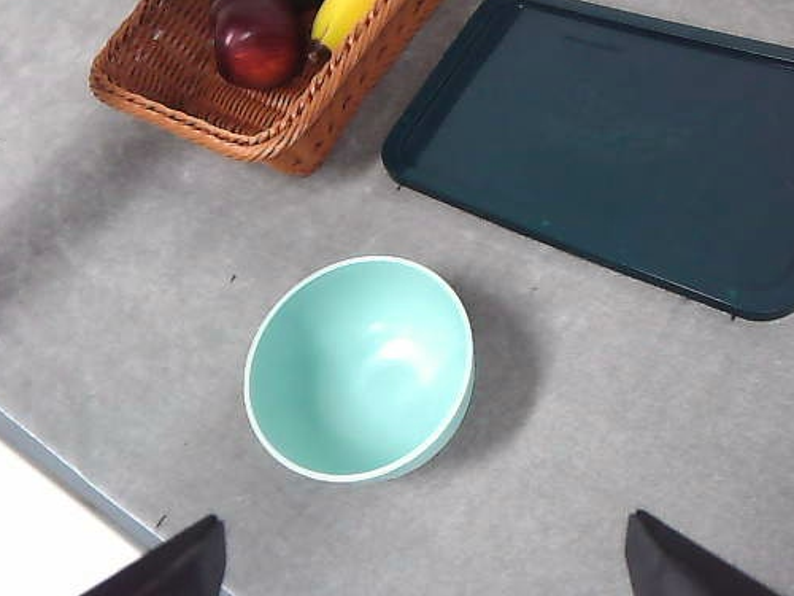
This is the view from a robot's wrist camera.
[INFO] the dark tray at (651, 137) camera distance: 41.2 cm
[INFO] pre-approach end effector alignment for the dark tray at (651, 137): right 12.9 cm, then up 4.5 cm
